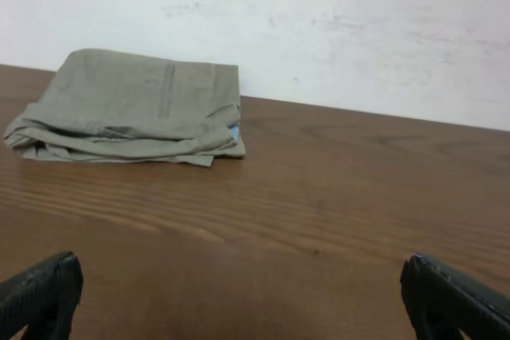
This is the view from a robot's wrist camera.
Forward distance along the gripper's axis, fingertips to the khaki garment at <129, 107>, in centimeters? 38.8
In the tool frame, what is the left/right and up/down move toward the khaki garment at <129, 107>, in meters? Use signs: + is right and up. -0.163, -0.084
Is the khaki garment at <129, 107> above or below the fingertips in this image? above
